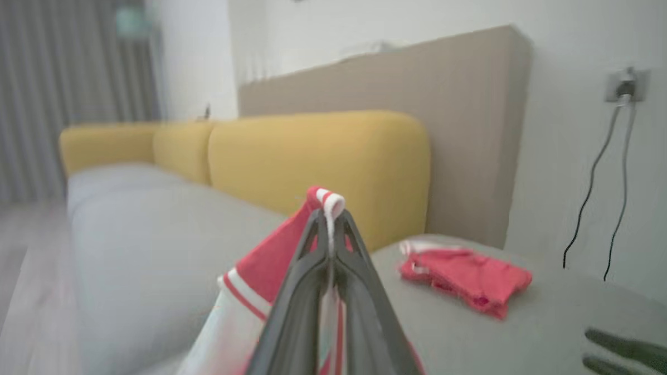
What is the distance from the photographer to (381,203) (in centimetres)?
71.8

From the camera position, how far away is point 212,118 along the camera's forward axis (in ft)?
6.708

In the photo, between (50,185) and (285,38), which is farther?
(50,185)

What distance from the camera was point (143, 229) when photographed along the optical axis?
754mm

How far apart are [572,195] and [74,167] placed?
296.1 cm

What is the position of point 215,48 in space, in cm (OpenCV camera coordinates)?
(-78.8, -92.7, 181.7)

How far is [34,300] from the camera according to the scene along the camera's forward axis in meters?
0.982

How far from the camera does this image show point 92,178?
157.8cm

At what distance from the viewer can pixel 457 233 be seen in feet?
2.824

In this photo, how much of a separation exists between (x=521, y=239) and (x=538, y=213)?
0.368 ft

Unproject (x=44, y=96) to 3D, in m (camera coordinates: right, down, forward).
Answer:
(-2.658, -0.848, 2.365)

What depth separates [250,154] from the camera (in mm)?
1112

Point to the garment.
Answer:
(268, 258)

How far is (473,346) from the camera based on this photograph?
1.058 feet

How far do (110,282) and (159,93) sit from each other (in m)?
3.156

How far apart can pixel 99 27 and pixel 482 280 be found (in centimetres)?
376.4

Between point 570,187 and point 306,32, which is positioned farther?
point 306,32
